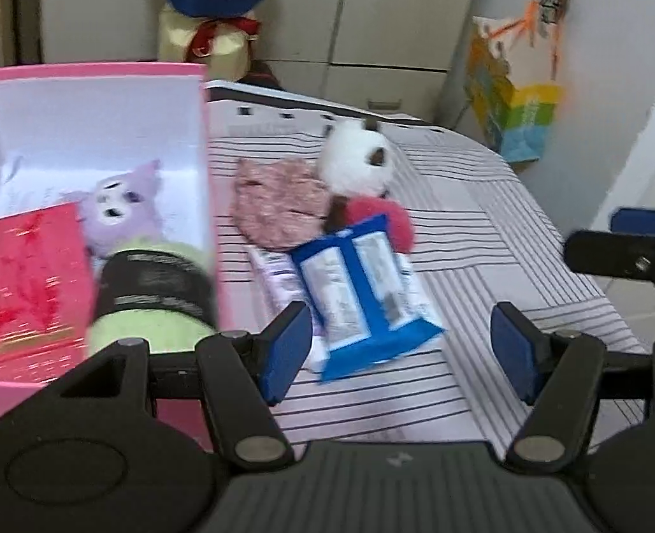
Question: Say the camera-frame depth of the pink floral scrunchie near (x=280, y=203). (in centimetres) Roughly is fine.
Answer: 39 cm

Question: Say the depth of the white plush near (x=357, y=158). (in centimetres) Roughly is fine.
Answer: 40 cm

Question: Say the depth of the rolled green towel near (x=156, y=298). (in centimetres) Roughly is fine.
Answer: 24 cm

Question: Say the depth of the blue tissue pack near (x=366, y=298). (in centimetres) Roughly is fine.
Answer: 32 cm

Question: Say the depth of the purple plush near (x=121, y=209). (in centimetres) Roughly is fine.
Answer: 33 cm

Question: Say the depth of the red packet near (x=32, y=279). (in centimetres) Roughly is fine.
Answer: 28 cm

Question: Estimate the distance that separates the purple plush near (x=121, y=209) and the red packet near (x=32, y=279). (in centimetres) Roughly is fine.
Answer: 9 cm

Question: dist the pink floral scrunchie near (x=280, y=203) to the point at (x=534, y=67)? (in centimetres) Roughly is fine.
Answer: 63 cm

